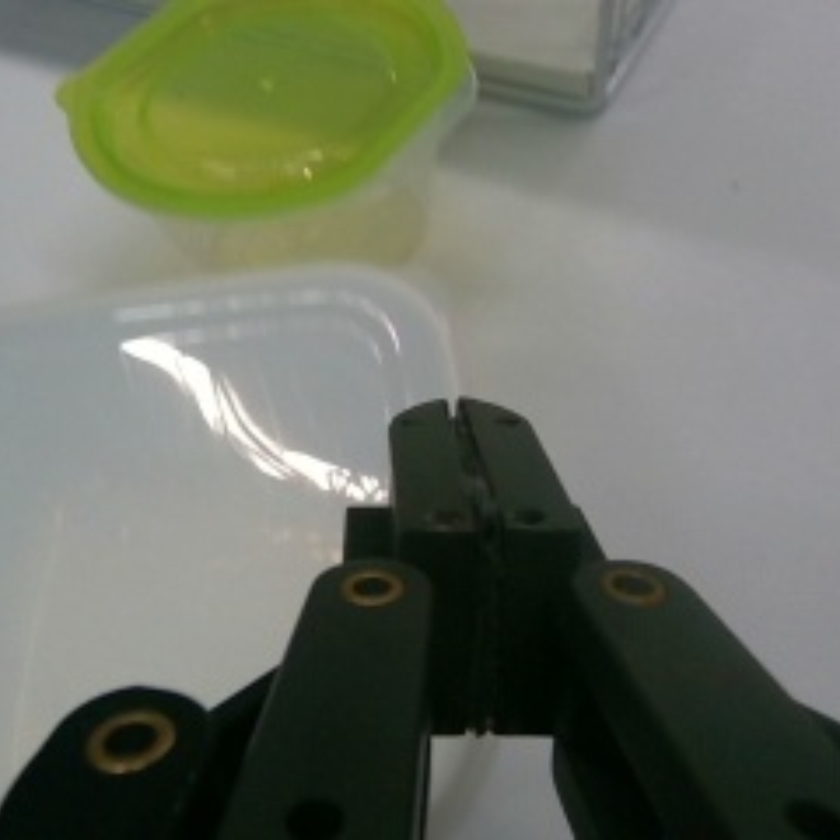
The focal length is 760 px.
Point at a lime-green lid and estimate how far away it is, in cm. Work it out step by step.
Position in the image: (257, 99)
Edge pixels: (64, 108), (439, 108)
Apparent size = 439 - 64 = 375 px
Actual size ≈ 10.1 cm
Distance = focal length · actual size / apparent size = 760 · 10.1 / 375 = 20.5 cm
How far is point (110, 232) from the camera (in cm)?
27.5
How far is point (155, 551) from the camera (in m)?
0.202
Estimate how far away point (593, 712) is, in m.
0.068
